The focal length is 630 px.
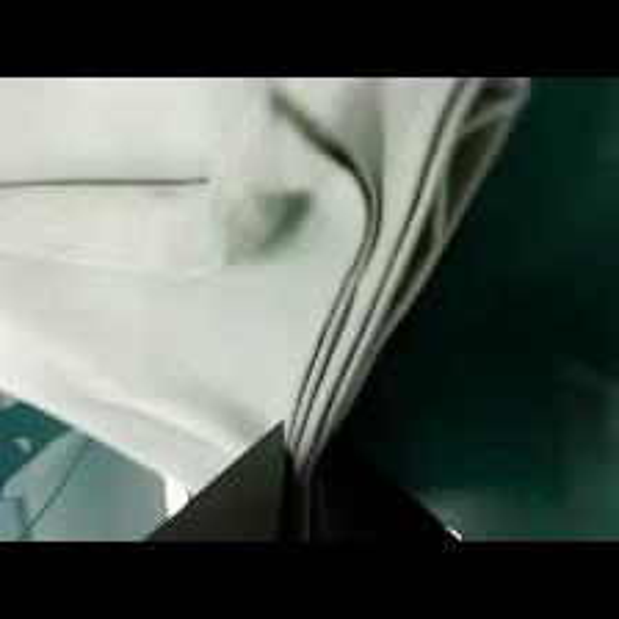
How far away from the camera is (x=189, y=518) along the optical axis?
0.111 metres

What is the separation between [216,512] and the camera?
0.113 meters
